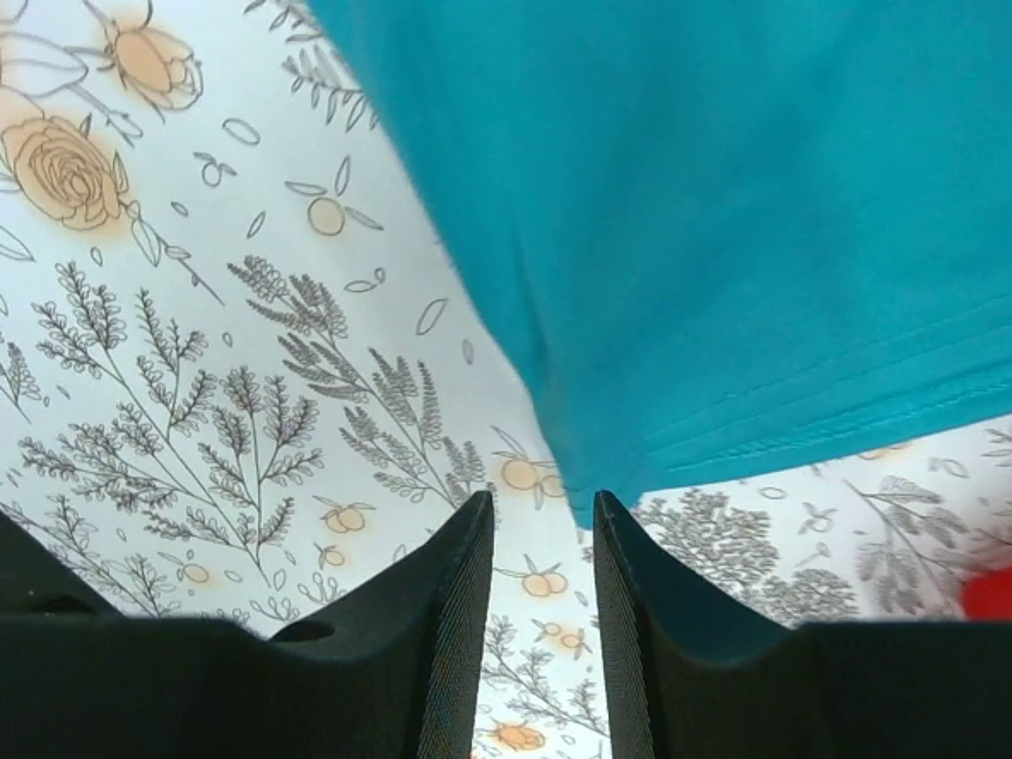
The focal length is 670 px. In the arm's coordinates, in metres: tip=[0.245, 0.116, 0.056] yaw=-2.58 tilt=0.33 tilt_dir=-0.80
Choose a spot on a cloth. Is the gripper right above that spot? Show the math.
Cloth: at (758, 235)
Spot straight below the gripper: (554, 404)
Error right in the picture ≈ 0.048 m
Error up in the picture ≈ 0.049 m
Picture right, in the arm's axes = (cos(yaw), sin(yaw)) = (cos(-2.58), sin(-2.58)) = (-0.846, -0.533)
Picture up, in the arm's axes = (-sin(yaw), cos(yaw)) = (0.533, -0.846)
Move = error right · picture right + error up · picture up = 0.048 · (-0.846, -0.533) + 0.049 · (0.533, -0.846) = (-0.014, -0.067) m
New position = tip + move = (0.245, 0.116) + (-0.014, -0.067) = (0.231, 0.049) m
Distance to move = √((-0.014)² + (-0.067)²) = 0.068 m
Lined up (within 0.02 m)? 0.068 ≥ 0.02, so no
